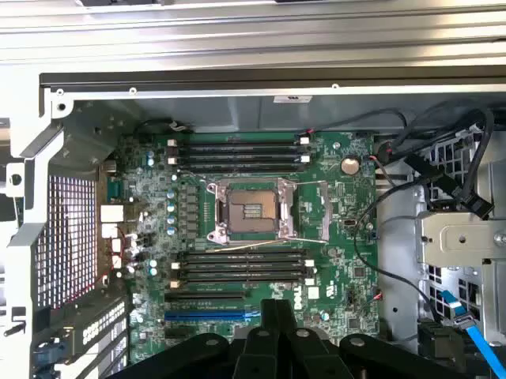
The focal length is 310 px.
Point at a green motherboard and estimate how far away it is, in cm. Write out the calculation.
Location: (308, 266)
Edge pixels: (135, 249), (351, 234)
Span in pixels = √((351 − 135)² + (249 − 234)²) = 217 px
Real span ≈ 25.1 cm
Distance = focal length × real span / span in pixels = 310 × 25.1 / 217 = 35.9 cm
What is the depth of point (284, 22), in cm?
37.8
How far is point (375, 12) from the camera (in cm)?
37.3
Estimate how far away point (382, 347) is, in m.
0.10
